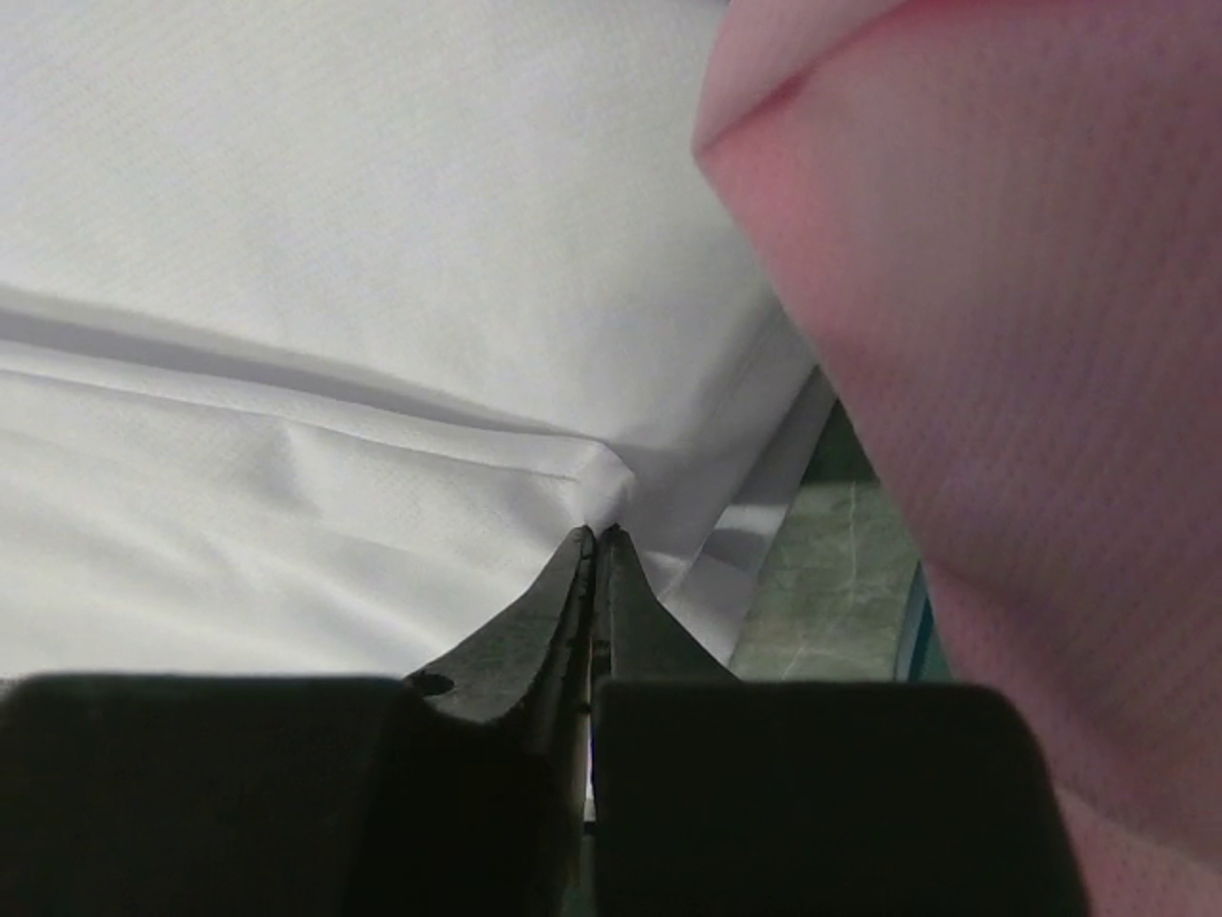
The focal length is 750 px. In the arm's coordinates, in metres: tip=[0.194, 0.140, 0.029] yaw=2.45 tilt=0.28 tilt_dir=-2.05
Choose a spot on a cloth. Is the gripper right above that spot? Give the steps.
Cloth: pixel (384, 297)
Spot straight below the gripper: (604, 518)
Offset right in the image ≈ -0.041 m
Offset up in the image ≈ 0.045 m
Image right, in the arm's axes = (cos(yaw), sin(yaw)) = (cos(2.45), sin(2.45)) = (-0.770, 0.638)
Image up, in the arm's axes = (-sin(yaw), cos(yaw)) = (-0.638, -0.770)
Move = offset right · image right + offset up · image up = -0.041 · (-0.770, 0.638) + 0.045 · (-0.638, -0.770) = (0.003, -0.061) m
Target = tip + move = (0.194, 0.140) + (0.003, -0.061) = (0.197, 0.079) m
Length of the move = √(0.003² + (-0.061)²) = 0.061 m
Lined up (within 0.02 m)? 0.061 ≥ 0.02, so no
